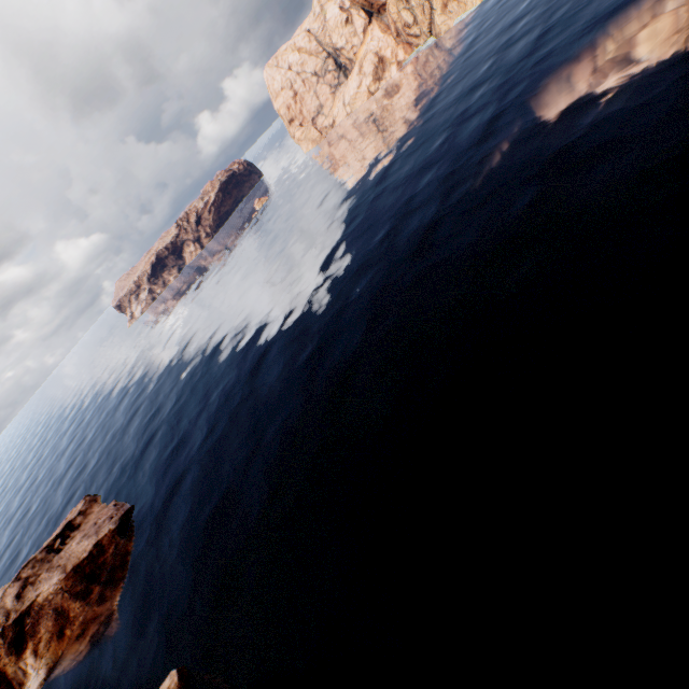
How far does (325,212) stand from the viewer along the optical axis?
71.6 metres

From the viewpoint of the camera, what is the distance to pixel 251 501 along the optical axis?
3369 centimetres

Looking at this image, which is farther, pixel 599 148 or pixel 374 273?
pixel 374 273

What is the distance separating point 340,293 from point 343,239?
1451 cm

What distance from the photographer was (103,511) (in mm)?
53438

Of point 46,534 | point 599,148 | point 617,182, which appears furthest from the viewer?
point 46,534

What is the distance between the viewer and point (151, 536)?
41906mm

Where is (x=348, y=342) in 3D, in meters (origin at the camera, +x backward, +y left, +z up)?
(-38.69, -0.42, 0.18)

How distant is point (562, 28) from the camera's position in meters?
49.7

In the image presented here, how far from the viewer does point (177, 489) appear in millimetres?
44594

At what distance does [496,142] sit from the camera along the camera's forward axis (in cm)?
4306

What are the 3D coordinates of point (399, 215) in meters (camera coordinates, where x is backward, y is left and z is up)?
(-48.66, -7.83, 18.17)

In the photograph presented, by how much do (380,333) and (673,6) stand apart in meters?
45.5

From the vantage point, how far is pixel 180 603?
104 ft

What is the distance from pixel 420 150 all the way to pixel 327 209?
2193cm

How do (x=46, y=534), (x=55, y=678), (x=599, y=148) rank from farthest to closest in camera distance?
(x=46, y=534)
(x=55, y=678)
(x=599, y=148)

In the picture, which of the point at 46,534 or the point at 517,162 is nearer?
the point at 517,162

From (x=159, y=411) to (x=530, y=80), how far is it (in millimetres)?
80635

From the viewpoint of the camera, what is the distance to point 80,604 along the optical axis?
137 ft

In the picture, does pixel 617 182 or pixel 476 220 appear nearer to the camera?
pixel 617 182

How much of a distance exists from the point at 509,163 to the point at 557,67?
1848 centimetres

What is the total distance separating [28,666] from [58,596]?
6.56 metres

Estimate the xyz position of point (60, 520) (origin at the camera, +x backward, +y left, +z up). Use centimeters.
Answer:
(-6725, 5538, -3436)
